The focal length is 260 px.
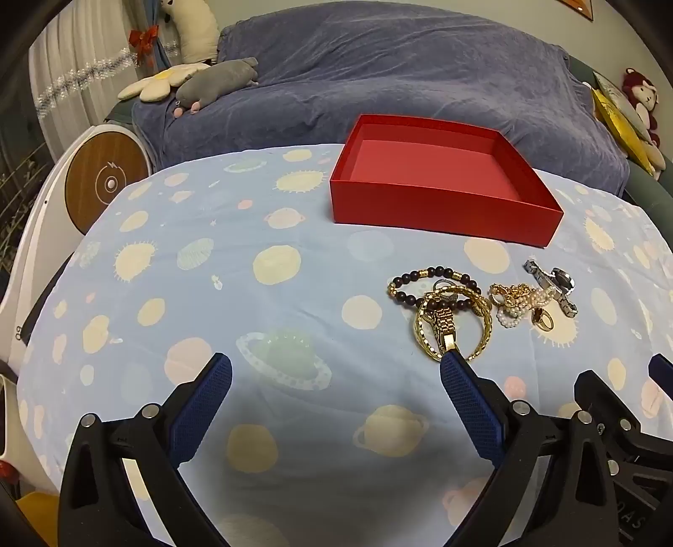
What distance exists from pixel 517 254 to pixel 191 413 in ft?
0.930

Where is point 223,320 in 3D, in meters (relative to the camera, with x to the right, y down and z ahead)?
(-0.092, 0.030, 0.195)

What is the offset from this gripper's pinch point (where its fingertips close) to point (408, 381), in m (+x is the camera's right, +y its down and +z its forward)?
(0.046, 0.029, 0.026)

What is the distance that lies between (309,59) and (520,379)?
138.5cm

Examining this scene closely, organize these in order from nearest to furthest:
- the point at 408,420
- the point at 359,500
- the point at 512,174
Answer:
the point at 359,500
the point at 408,420
the point at 512,174

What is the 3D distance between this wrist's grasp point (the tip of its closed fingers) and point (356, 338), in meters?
0.051

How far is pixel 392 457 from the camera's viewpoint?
0.413 feet

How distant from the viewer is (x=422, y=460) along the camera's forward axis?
12.2 centimetres

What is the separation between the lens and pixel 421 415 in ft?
0.463

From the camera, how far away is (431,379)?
0.155m

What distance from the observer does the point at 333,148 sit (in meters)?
0.385

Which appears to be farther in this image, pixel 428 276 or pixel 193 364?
pixel 428 276

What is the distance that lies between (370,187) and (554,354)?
215 mm

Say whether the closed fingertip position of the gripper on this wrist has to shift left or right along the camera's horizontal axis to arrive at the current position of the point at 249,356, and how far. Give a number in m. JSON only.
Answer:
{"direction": "left", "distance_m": 0.063}

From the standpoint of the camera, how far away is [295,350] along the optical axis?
176 mm

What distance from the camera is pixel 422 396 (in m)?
0.149

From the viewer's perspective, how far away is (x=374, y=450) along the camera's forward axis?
130 millimetres

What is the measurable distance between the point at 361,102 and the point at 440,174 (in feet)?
1.891

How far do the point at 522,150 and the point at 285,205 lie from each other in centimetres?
86.6

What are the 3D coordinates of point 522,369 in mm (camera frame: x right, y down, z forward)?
(135, 63, 149)

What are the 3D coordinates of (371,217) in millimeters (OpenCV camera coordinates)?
(32, -63, 246)

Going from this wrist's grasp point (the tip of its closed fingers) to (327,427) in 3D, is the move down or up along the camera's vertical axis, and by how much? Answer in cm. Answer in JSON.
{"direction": "down", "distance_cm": 5.3}

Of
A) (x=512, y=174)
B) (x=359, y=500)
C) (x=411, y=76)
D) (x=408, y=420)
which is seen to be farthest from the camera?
(x=411, y=76)

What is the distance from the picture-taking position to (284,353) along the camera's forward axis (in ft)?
0.574

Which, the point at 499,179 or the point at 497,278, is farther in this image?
the point at 499,179

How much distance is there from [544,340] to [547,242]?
0.120m

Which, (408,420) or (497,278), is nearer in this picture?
(408,420)
